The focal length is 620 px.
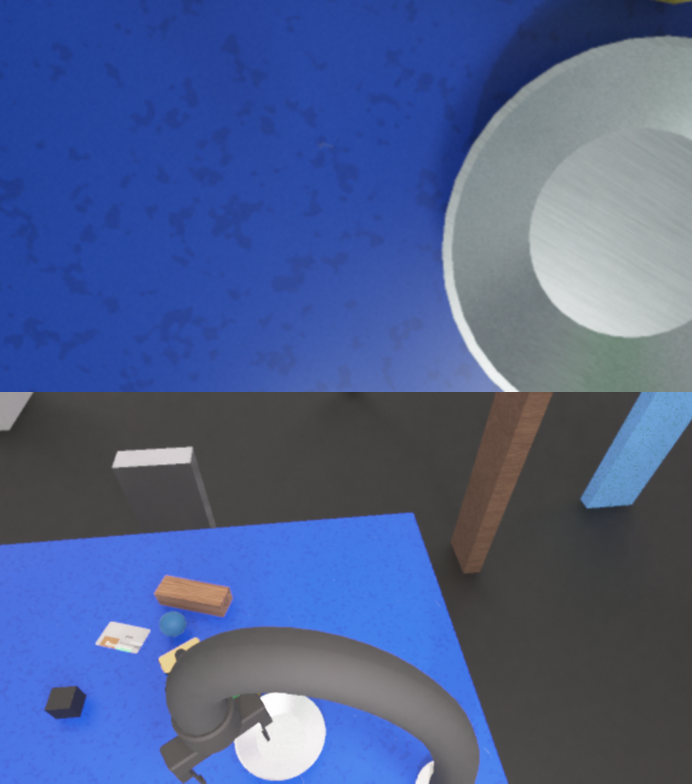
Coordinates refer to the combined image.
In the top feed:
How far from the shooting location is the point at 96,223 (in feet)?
0.83

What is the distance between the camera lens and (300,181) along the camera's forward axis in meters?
0.23

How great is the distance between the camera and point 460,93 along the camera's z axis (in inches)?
8.55

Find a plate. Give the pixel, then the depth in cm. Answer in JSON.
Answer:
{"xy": [653, 237], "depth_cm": 21.3}

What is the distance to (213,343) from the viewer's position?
0.26m

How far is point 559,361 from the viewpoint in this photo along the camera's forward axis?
0.725ft

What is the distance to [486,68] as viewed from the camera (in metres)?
0.21

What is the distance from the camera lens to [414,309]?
0.784ft
